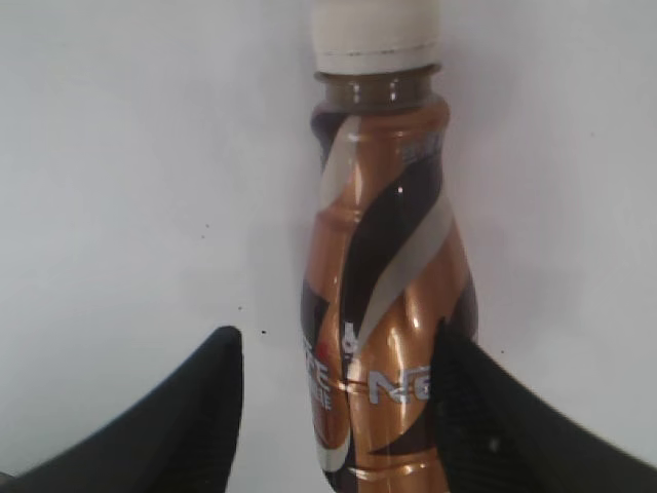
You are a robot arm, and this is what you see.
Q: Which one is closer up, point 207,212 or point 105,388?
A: point 207,212
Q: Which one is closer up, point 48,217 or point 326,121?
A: point 326,121
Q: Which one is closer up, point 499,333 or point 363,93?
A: point 363,93
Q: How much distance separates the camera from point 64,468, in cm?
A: 6.6 cm
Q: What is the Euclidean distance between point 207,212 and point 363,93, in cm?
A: 8.4 cm
